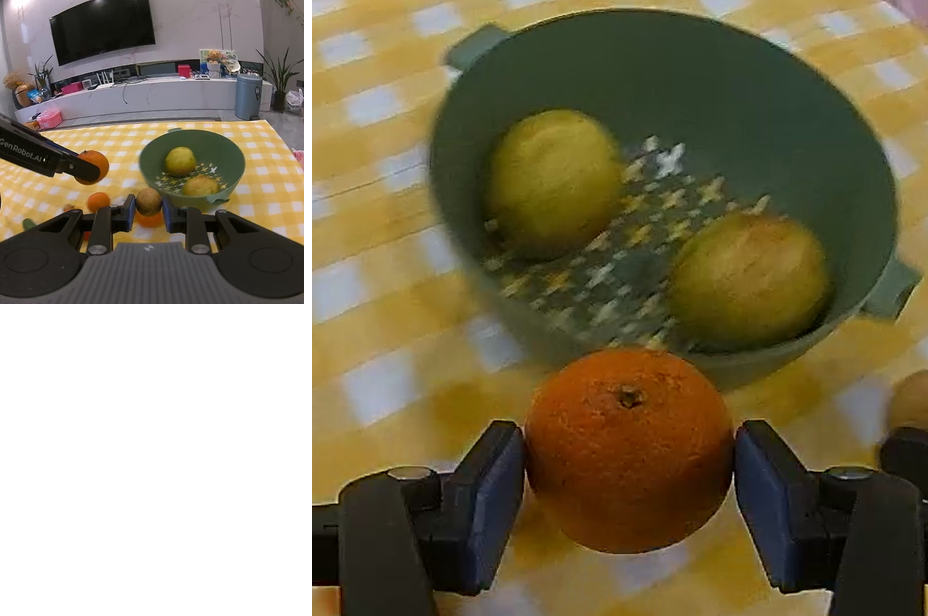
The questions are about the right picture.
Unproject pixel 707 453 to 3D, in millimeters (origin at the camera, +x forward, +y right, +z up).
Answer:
(148, 16, -27)

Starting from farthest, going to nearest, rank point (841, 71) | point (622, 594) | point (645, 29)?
1. point (841, 71)
2. point (645, 29)
3. point (622, 594)

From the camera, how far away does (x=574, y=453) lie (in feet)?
0.479

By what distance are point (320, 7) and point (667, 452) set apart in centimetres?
43.7

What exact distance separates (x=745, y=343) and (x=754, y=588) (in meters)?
0.098

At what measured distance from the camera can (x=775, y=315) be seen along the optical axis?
1.011 ft

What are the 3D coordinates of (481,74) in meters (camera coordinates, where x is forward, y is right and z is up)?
(0.334, -0.061, 0.101)

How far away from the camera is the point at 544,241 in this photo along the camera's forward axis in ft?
1.135

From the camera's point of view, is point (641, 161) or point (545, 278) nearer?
point (545, 278)

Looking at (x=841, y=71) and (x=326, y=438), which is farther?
(x=841, y=71)

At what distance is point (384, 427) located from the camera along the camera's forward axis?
1.041ft

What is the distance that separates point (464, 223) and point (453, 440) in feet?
0.292

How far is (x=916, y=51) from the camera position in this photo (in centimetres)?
50.5

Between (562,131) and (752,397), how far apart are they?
0.467 ft

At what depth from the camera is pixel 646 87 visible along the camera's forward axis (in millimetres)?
388

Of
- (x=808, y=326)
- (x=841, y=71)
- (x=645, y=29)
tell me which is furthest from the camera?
(x=841, y=71)

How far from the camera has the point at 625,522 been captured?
0.479ft

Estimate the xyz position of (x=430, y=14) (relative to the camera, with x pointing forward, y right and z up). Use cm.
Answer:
(46.8, -12.0, 18.3)

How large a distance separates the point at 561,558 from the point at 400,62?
29.9cm

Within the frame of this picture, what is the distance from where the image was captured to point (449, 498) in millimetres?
116

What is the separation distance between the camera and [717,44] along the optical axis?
0.370 metres

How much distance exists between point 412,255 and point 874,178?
214 millimetres

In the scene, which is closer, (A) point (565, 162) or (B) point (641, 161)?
(A) point (565, 162)
